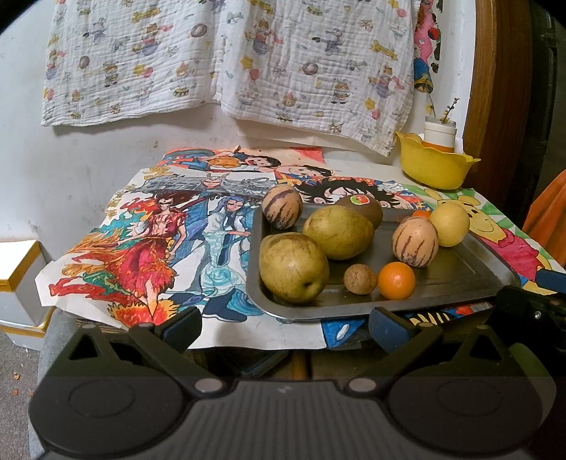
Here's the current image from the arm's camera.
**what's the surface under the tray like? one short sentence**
It's a table covered with colorful cartoon-style printed sheets.

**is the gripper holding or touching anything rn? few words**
nothing, it's empty

**How much distance separates the camera from the small orange at pixel column 397, row 280, in cm? Leave out the unit.**
19.5

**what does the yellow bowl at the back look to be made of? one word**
plastic

**How far is the striped melon-looking fruit at pixel column 281, row 207 to the metal tray at pixel column 460, row 280, in cm? Leave out the unit.**
22.1

